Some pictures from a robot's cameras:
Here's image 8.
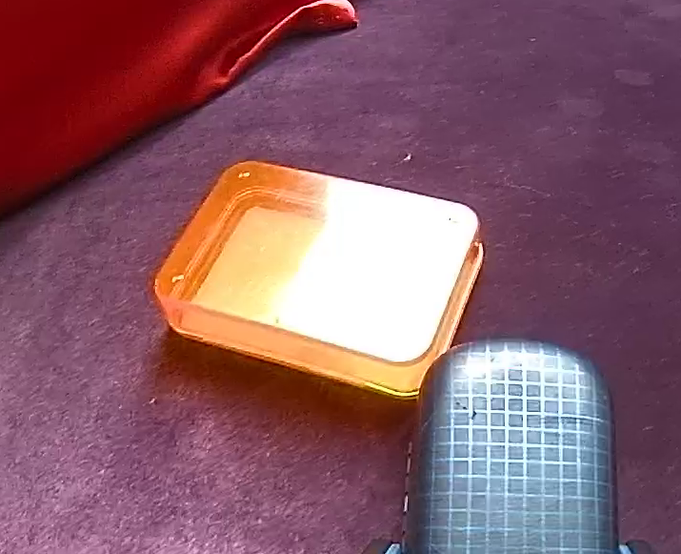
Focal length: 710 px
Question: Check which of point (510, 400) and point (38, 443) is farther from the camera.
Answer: Point (38, 443)

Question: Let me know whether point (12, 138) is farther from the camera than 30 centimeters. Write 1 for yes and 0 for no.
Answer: 0

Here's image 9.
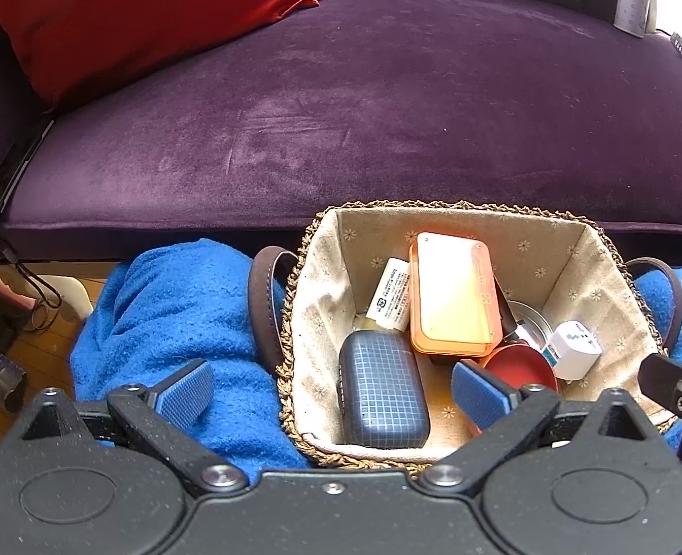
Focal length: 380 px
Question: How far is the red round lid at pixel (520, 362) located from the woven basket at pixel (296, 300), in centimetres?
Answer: ~15.6 centimeters

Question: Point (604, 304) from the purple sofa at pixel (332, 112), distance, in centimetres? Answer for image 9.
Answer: ~27.3 centimeters

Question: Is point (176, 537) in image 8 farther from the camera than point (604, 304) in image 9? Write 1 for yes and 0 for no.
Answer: 0

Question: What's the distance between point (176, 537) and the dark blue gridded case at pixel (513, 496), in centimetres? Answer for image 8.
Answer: ~9.7 centimeters

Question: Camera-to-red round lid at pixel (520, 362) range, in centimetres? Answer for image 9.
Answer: ~23.4 centimeters

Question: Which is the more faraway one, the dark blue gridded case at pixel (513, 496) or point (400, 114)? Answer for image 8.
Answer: Point (400, 114)

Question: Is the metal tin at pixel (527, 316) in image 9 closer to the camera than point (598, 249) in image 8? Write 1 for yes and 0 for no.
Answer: 0

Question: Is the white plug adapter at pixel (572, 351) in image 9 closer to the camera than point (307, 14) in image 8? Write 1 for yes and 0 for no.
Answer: 1

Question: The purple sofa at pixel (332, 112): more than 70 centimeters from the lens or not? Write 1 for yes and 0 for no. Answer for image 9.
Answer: 0

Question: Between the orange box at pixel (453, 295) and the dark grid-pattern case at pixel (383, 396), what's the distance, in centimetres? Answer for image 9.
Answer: ~8.2 centimeters

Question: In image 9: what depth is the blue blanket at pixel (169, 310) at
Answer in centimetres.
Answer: ~18.5 centimeters

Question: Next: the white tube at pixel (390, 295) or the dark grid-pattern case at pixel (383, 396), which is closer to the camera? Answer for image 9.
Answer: The dark grid-pattern case

